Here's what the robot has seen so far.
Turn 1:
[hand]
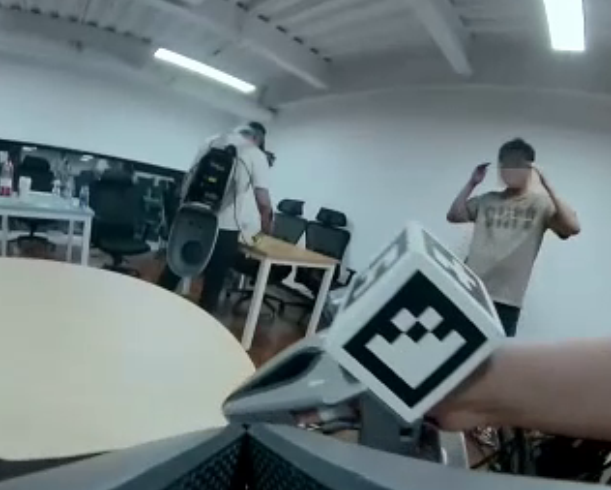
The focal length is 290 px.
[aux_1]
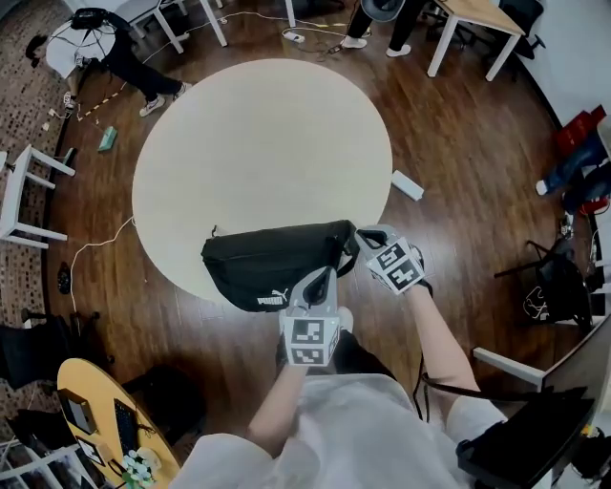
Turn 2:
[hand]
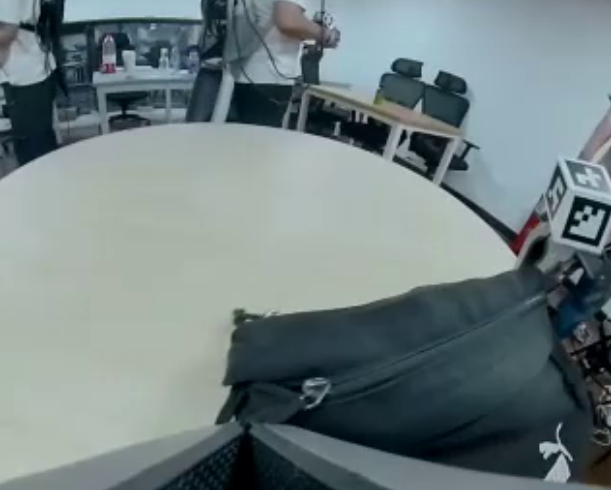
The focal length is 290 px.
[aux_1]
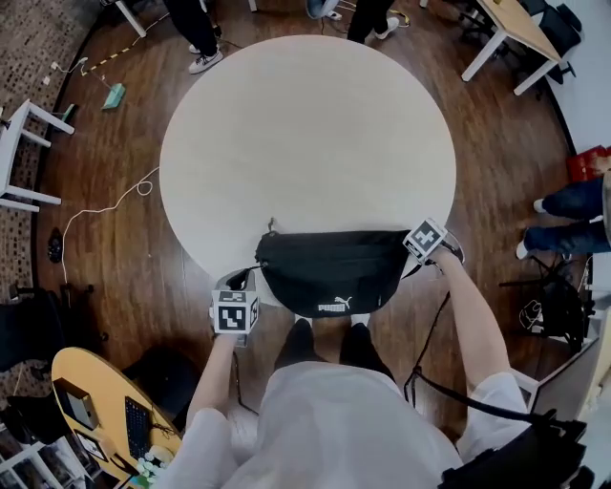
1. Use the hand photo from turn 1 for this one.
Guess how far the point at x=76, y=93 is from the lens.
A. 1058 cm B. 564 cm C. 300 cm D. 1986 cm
C
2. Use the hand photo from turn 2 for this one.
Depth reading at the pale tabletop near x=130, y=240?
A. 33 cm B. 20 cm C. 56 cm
A
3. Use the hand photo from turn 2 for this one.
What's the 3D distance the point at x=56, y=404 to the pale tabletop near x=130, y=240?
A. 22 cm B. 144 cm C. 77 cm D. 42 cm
A
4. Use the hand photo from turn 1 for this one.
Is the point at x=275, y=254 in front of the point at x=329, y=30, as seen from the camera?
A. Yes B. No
A
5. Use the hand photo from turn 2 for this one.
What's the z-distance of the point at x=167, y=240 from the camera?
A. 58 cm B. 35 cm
B
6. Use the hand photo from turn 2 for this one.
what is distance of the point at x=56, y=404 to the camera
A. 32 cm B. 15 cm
B
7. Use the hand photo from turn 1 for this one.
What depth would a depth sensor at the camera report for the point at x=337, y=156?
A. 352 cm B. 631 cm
A
